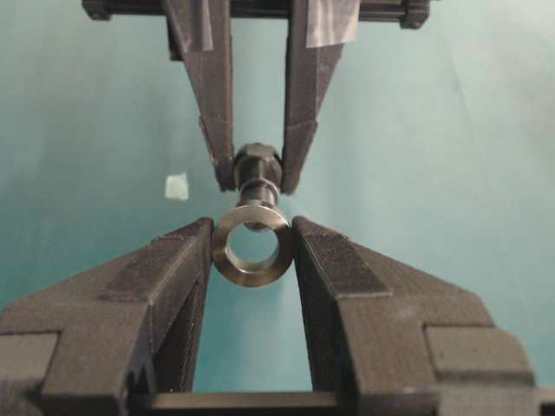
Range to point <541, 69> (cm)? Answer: 39.7 cm
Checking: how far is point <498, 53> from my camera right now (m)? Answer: 0.400 m
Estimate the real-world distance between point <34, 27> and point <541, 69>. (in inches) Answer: 13.7 in
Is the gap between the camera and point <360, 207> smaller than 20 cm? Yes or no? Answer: No
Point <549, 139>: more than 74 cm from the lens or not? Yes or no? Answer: No
